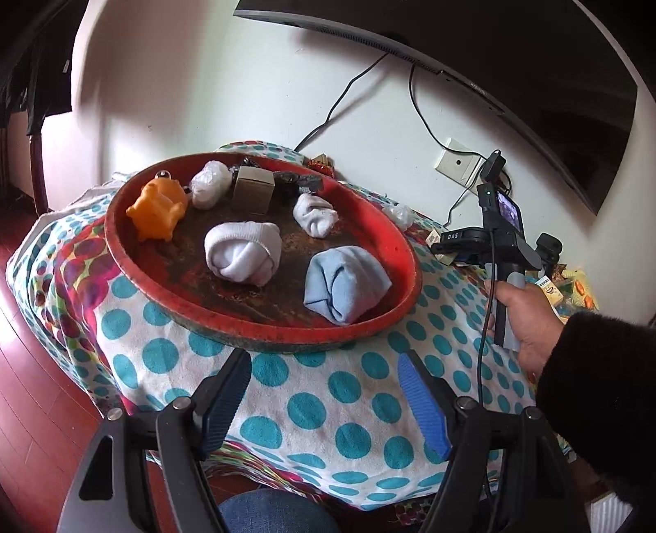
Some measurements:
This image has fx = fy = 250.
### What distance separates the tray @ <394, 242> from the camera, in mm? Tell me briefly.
Roughly 306 millimetres.

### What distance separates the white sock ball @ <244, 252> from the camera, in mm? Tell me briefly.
Roughly 170 millimetres.

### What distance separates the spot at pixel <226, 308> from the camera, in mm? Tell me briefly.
Roughly 174 millimetres.

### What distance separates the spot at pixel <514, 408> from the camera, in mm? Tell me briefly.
Roughly 194 millimetres.

